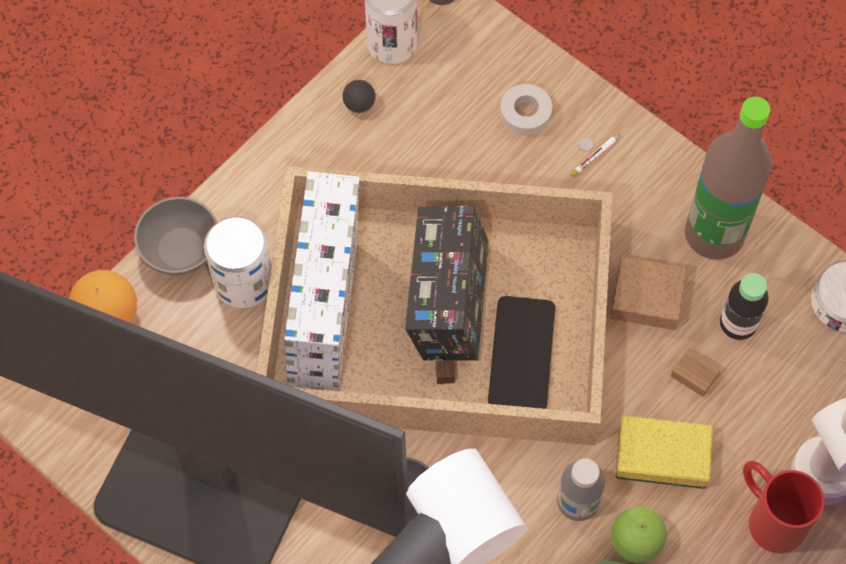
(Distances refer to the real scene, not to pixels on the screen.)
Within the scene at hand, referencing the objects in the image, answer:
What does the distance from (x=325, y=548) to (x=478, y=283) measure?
363mm

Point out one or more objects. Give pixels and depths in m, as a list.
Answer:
- block (695, 372): 2.055 m
- cube (445, 372): 2.051 m

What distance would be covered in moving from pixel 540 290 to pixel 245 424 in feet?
1.765

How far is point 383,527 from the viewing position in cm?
183.1

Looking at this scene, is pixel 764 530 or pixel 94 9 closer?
pixel 764 530

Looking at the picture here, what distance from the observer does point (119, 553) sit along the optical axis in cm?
266.7

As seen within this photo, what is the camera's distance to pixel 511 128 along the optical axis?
7.251ft

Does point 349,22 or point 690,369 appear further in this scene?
point 349,22

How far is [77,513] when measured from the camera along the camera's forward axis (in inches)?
106.09

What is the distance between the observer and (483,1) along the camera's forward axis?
7.557ft

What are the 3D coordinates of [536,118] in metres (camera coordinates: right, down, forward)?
(0.145, -0.209, 2.204)

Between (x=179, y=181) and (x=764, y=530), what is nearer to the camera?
(x=764, y=530)

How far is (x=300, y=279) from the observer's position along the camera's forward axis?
6.326ft

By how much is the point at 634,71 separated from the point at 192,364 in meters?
1.604

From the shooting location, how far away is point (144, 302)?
2118 mm

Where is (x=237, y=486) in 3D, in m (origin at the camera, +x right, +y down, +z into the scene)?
(-0.216, 0.239, 2.006)

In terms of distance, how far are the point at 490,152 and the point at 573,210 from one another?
0.151 meters

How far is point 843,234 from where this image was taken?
289.5cm
